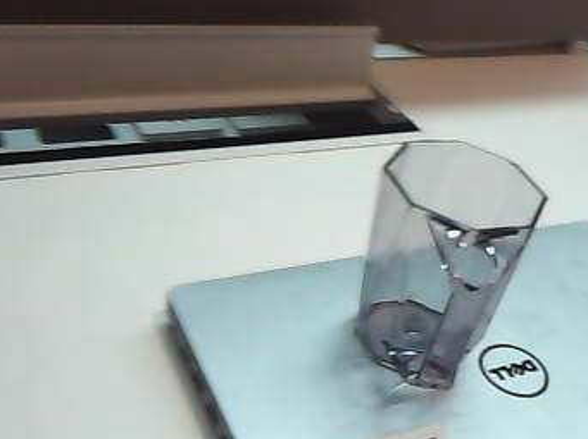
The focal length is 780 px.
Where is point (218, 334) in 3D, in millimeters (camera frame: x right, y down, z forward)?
(-39, 60, 408)

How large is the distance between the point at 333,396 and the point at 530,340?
0.133 meters

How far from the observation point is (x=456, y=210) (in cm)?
40.9

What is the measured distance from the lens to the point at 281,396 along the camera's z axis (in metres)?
0.379

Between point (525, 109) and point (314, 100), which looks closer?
point (314, 100)

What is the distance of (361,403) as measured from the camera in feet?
1.257

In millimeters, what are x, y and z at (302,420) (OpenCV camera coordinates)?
(4, 96, 368)

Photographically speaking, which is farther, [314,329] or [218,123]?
[218,123]

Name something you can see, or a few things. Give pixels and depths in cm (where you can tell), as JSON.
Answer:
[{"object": "cup", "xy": [447, 262], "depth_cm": 34.5}, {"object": "cable tray", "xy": [150, 133]}]

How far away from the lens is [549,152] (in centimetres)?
69.4

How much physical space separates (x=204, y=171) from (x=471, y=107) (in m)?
0.296

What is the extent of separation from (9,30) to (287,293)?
30.3 cm

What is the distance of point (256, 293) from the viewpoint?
17.32 inches

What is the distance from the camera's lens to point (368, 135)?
668 mm

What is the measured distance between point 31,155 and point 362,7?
34.3 cm

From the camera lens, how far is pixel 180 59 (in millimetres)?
657

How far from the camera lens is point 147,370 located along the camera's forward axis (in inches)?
16.09

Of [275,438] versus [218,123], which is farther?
[218,123]
